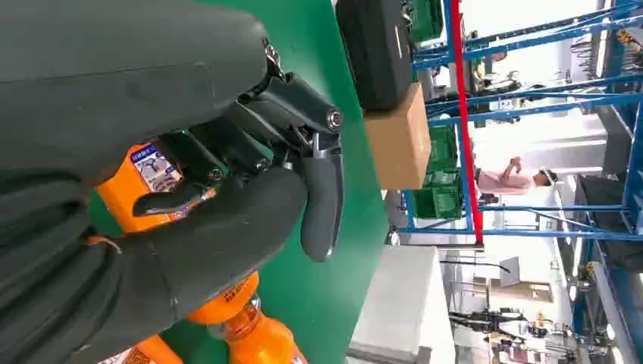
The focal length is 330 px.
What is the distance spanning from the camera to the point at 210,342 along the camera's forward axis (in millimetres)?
347

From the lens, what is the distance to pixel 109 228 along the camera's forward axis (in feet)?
0.88

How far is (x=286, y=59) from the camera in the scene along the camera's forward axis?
52.1 centimetres

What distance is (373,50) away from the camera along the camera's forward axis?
68.5 cm

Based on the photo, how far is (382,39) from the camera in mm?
679

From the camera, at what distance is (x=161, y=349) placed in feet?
0.86
